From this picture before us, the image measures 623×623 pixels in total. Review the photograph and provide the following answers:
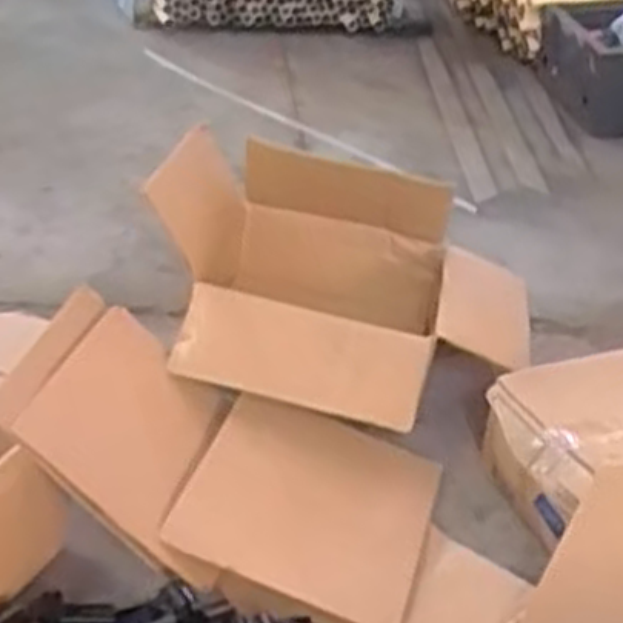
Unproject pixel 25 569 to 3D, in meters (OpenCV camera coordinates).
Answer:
(-0.296, 0.266, 1.161)

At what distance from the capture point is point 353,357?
4.505 feet

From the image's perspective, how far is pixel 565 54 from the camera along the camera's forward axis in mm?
2745

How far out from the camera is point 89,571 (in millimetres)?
1150

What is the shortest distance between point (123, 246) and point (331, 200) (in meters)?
0.39

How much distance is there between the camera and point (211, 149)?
155.8 centimetres

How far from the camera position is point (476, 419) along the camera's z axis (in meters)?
1.45

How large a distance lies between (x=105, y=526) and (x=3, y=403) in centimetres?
16.6

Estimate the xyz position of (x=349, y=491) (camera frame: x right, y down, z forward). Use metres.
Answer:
(0.046, 0.216, 1.346)

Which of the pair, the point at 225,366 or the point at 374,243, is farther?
the point at 374,243

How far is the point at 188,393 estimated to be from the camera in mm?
1362

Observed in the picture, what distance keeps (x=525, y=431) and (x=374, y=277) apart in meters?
0.43

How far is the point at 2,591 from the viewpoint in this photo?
3.793 feet

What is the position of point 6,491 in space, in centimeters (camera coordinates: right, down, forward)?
(-30.5, 17.9, 112.1)

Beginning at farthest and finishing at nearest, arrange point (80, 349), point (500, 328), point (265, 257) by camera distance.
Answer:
point (265, 257), point (500, 328), point (80, 349)

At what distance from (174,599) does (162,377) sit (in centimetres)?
32.9

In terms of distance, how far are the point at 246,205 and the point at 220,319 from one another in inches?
11.25

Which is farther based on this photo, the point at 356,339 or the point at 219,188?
the point at 219,188

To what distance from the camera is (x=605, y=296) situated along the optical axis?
1.81 meters

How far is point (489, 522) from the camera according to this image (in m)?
1.30

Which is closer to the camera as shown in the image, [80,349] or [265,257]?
[80,349]

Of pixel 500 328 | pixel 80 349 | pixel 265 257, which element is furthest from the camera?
pixel 265 257

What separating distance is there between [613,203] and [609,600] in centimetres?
122.7
